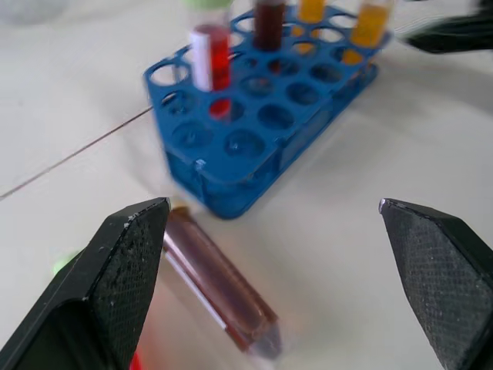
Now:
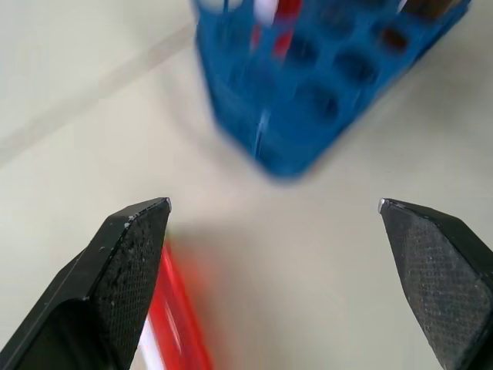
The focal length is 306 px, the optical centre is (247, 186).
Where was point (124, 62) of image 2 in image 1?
[96, 136]
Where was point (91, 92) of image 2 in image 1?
[66, 160]
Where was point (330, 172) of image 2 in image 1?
[267, 210]
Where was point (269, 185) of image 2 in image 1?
[214, 225]
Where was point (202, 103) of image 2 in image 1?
[159, 163]
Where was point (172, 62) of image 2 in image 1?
[136, 134]
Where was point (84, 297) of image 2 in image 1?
on the gripper
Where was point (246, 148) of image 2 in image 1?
[193, 195]
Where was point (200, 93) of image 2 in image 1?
[158, 156]
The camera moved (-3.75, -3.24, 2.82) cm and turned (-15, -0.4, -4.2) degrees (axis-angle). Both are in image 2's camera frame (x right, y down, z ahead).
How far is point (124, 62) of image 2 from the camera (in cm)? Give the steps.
Same point in image 1: (96, 136)
Lens distortion: small
Corrected for the turn = (96, 136) rotated by (15, 0.4, 4.2) degrees = (93, 36)
Disparity in x = 93 - 124 = -31 px
Pixels from centre = 93 - 247 = -154 px
Depth = (focal length × move right - pixels from centre × move ahead) / disparity = (306 × (-3.75) - (-154) × 2.82) / (-31) = (-1147.5 - (-434.28)) / (-31) = -713.22 / (-31) = 23.0 cm
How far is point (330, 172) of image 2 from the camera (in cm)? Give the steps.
Same point in image 1: (267, 210)
Lens distortion: small
Corrected for the turn = (267, 210) rotated by (15, 0.4, 4.2) degrees = (271, 131)
Disparity in x = 271 - 330 = -59 px
Pixels from centre = 271 - 247 = 24 px
Depth = (focal length × move right - pixels from centre × move ahead) / disparity = (306 × (-3.75) - 24 × 2.82) / (-59) = (-1147.5 - 67.68) / (-59) = -1215.18 / (-59) = 20.6 cm
